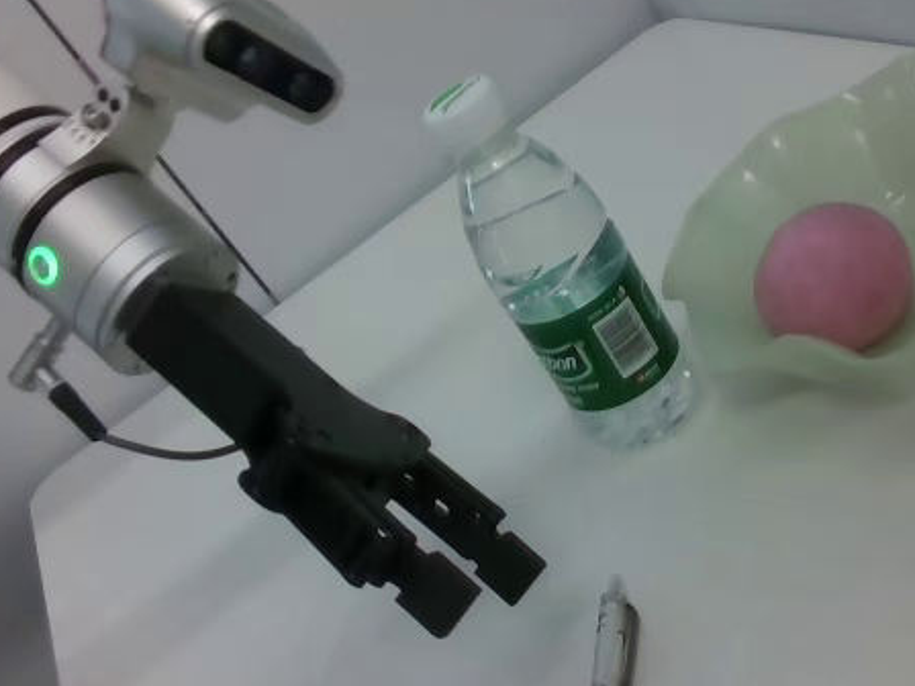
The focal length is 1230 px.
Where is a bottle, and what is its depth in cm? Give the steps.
Position in the image: (570, 288)
Edges: (451, 87), (661, 438)
Size in the image = √((661 − 451)² + (438 − 87)²) = 409 px
Physical size ≈ 17.9 cm
Depth = focal length × physical size / size in the image = 1230 × 17.9 / 409 = 53.8 cm
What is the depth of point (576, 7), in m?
0.955
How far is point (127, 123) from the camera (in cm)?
47.6
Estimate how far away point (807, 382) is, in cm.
53.9
